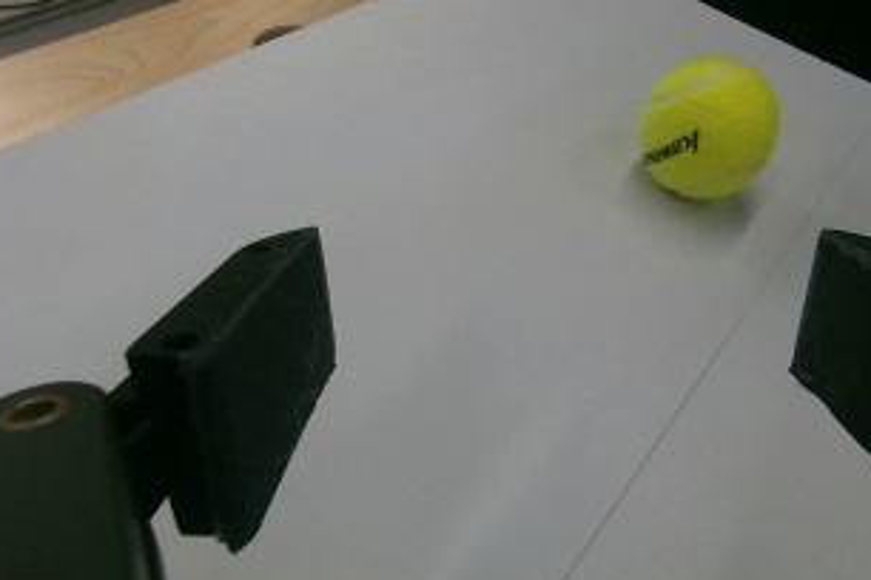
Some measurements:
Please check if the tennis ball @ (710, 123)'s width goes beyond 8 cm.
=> no
